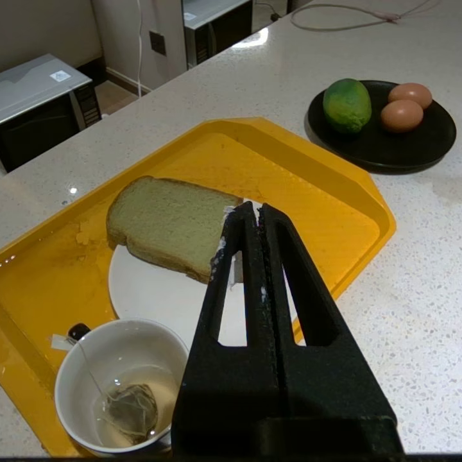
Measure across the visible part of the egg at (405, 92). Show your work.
Actual size ~ 5.7 cm
Edge pixels: (391, 89), (431, 98)
Apparent size = sqrt((431 - 391)**2 + (98 - 89)**2) = 41 px
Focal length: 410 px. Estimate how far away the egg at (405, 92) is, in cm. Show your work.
Depth = focal length * actual size / apparent size = 410 * 5.7 / 41 = 57.0 cm
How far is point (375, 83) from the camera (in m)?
0.642
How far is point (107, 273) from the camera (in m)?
0.446
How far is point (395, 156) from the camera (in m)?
0.551
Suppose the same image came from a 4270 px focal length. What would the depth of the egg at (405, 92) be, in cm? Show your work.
Depth = focal length * actual size / apparent size = 4270 * 5.7 / 41 = 593.6 cm
